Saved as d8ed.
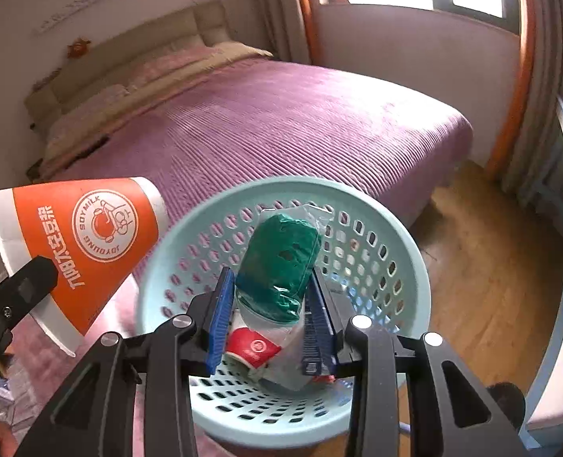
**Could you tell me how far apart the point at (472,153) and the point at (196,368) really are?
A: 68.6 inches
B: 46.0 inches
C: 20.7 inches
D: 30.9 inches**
A

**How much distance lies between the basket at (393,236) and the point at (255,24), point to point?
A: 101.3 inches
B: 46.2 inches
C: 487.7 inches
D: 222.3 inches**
A

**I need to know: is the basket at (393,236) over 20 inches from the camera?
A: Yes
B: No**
B

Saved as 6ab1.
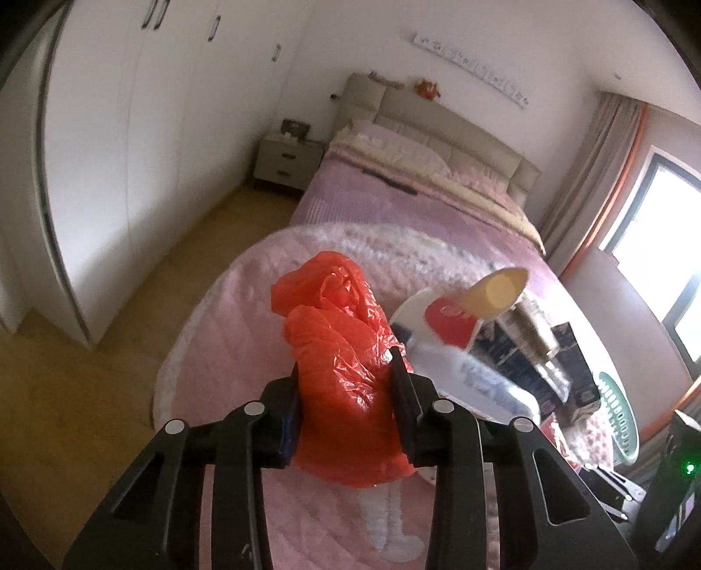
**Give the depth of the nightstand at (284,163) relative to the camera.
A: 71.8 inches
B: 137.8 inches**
A

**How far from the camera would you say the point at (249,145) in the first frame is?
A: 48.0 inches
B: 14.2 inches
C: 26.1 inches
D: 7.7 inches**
C

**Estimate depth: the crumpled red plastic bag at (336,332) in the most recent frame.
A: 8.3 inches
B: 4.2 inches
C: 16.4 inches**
B

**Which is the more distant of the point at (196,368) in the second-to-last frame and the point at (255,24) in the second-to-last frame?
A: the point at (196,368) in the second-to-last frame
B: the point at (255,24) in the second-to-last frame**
B

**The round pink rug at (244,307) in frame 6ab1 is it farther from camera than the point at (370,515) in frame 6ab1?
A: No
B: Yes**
B

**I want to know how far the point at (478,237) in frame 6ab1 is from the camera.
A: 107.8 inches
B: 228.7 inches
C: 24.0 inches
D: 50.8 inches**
D

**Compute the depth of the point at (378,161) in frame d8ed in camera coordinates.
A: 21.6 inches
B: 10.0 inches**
A

